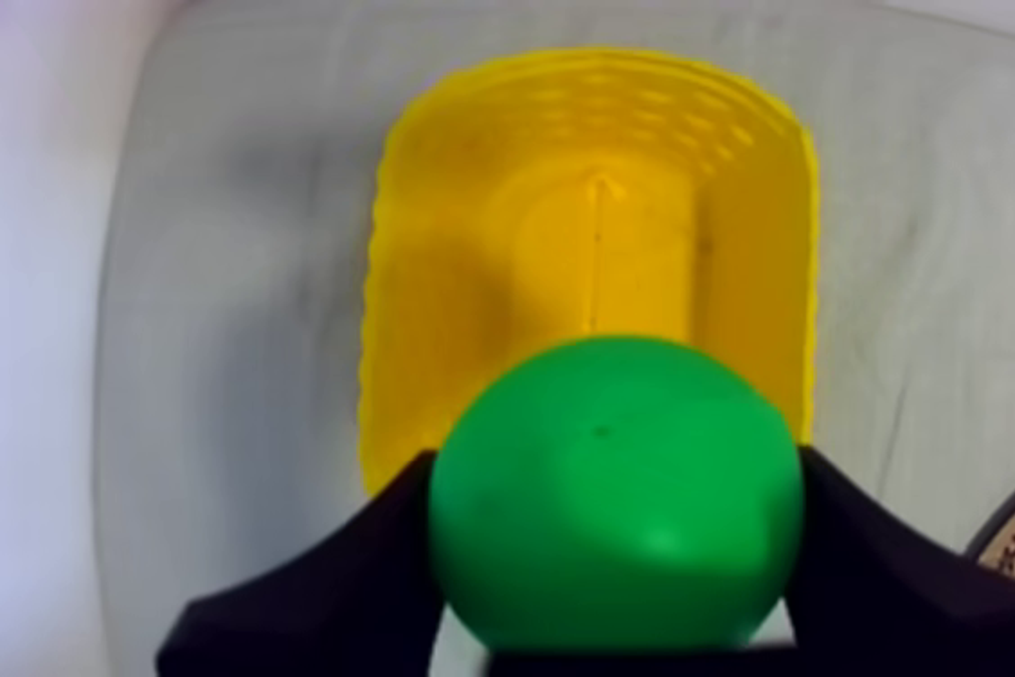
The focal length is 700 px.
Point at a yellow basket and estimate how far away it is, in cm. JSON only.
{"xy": [598, 202], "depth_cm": 38.4}
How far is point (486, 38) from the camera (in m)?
0.415
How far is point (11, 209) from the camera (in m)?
0.352
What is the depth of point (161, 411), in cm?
41.9
